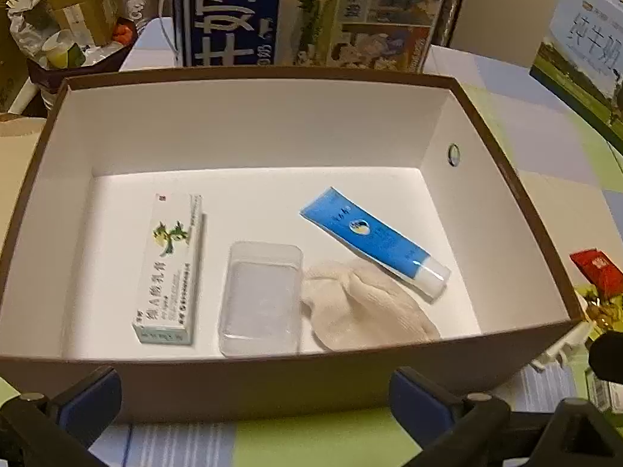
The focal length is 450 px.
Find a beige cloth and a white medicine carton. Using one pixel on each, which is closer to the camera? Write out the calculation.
Beige cloth: pixel (362, 312), depth ≈ 29.4 cm
White medicine carton: pixel (171, 270), depth ≈ 32.9 cm
Depths: 29.4 < 32.9
Answer: beige cloth
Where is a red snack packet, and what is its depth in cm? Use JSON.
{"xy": [595, 267], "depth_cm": 35.8}
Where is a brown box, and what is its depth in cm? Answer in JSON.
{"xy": [26, 218], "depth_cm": 25.4}
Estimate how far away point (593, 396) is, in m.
0.30
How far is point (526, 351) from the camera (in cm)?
24.2
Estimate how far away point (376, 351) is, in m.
0.20
